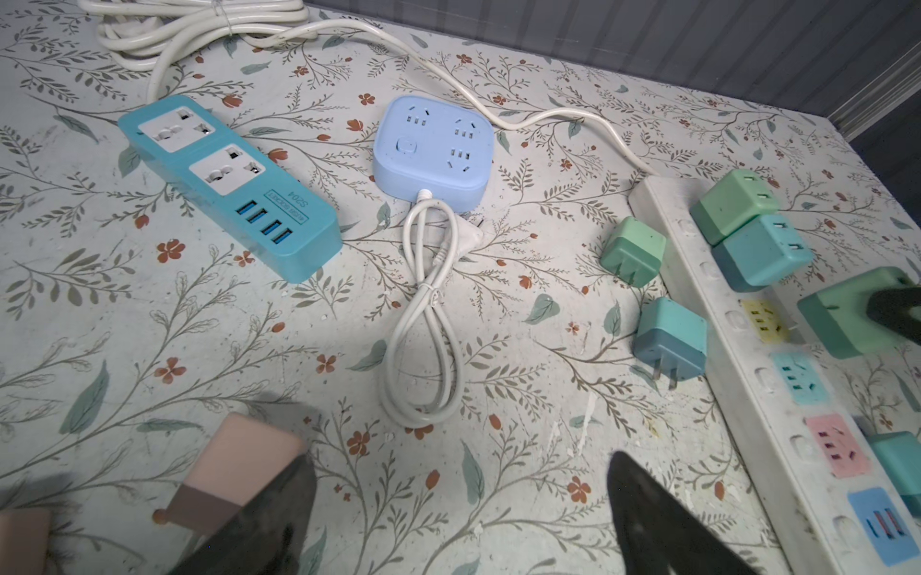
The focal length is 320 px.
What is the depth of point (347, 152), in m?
0.29
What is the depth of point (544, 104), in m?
0.38
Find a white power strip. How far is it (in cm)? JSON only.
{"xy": [797, 470], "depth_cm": 20.0}
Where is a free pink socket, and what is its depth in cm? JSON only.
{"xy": [830, 430], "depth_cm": 21.8}
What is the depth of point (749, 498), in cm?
21.6
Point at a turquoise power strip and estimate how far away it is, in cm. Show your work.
Position in the image: (244, 192)
Edges: (139, 109), (328, 259)
Span in pixels = √((328 - 139)² + (259 - 109)²) = 241 px
Real span ≈ 16.4 cm
Depth = focal length × real span / span in pixels = 320 × 16.4 / 241 = 21.8 cm
